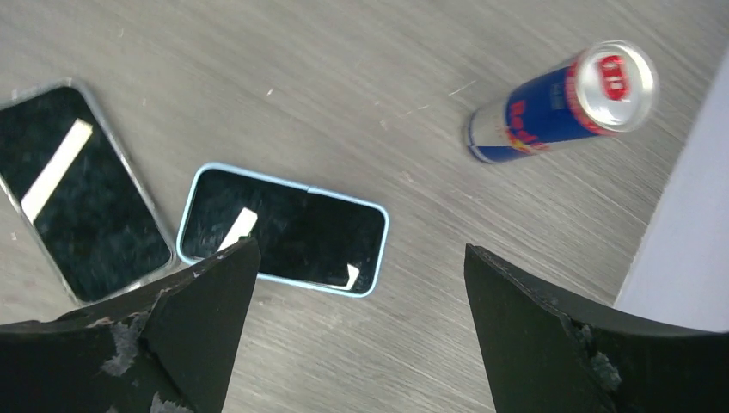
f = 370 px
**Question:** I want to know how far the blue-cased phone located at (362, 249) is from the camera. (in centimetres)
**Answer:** The depth is 29.8 cm.

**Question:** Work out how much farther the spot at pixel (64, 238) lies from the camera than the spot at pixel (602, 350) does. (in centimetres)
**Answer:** 19.4 cm, approximately.

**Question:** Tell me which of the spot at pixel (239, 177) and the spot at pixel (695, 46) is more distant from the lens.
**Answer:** It would be the spot at pixel (695, 46).

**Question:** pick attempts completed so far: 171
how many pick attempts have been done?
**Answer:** 171 pick attempts

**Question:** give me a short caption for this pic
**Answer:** two phones and a drink can on a grey wood-grain surface

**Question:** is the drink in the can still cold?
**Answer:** can't tell, a photo doesn't show how cold the drink is.

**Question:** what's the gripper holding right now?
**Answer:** nothing, it's empty

